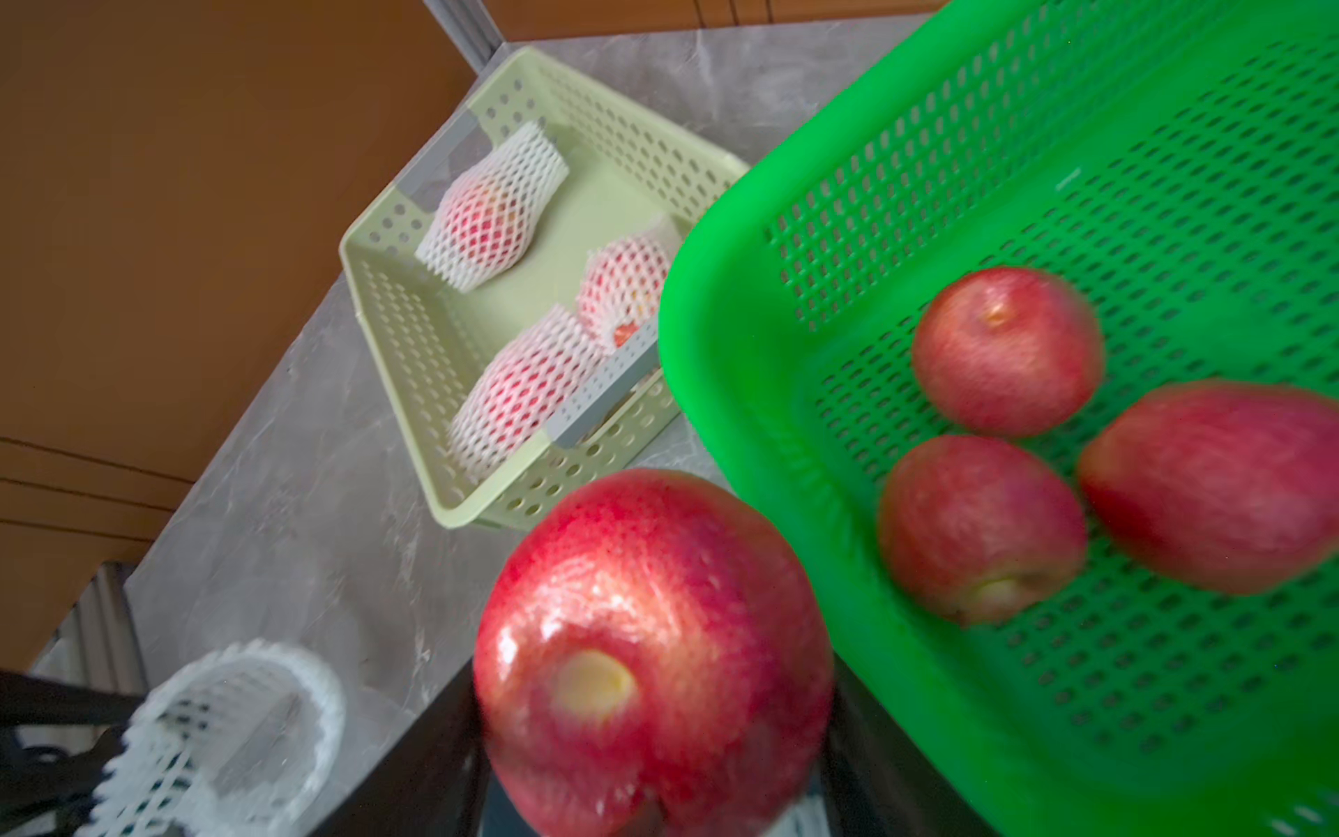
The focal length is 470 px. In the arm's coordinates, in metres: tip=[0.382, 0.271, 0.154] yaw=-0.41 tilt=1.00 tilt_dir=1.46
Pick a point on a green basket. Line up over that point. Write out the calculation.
Green basket: at (724, 376)
Going straight down, the gripper lands at: (658, 676)
Gap right in the picture ≈ 0.002 m
Gap up in the picture ≈ 0.096 m
Picture right, in the arm's axes = (cos(yaw), sin(yaw)) = (cos(-0.41), sin(-0.41)) = (0.917, -0.399)
Picture up, in the arm's axes = (-sin(yaw), cos(yaw)) = (0.399, 0.917)
Move = gap right × picture right + gap up × picture up = 0.002 × (0.917, -0.399) + 0.096 × (0.399, 0.917) = (0.040, 0.087) m
New position = tip + move = (0.382, 0.271) + (0.040, 0.087) = (0.422, 0.358) m
Distance to move = √(0.040² + 0.087²) = 0.096 m
Already lined up (within 0.02 m)? 0.096 ≥ 0.02, so no
